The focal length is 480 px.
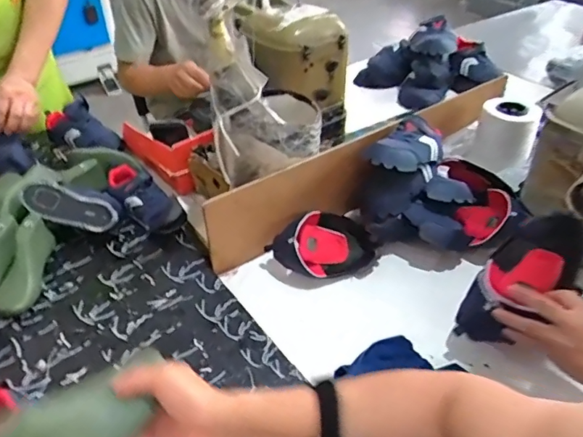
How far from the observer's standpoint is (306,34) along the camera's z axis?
1.06 meters

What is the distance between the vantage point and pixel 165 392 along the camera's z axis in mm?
428

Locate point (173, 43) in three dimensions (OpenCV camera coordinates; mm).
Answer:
(-371, -549, 1501)

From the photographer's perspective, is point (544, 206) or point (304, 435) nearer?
point (304, 435)

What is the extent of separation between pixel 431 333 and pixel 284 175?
392 millimetres

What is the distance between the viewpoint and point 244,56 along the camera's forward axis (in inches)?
29.42

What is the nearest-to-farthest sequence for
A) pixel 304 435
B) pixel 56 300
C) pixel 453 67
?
pixel 304 435, pixel 56 300, pixel 453 67

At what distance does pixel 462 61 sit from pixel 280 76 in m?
0.61

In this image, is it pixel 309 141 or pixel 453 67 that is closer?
pixel 309 141

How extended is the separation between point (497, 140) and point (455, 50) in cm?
40.3

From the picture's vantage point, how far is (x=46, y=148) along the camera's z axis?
1.16 m

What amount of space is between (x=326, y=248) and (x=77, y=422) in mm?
587

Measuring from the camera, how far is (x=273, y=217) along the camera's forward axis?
0.93 metres

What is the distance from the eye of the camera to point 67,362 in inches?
28.24

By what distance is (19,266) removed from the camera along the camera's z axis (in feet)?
2.64

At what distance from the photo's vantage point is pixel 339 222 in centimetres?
92.7

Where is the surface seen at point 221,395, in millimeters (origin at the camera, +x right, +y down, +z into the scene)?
(-62, 157, 426)

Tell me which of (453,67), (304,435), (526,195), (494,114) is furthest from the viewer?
(453,67)

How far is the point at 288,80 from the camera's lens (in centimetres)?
113.4

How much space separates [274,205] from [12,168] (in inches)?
24.86

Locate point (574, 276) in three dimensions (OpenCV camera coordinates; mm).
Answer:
(490, 100, 862)

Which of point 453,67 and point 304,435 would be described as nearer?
point 304,435
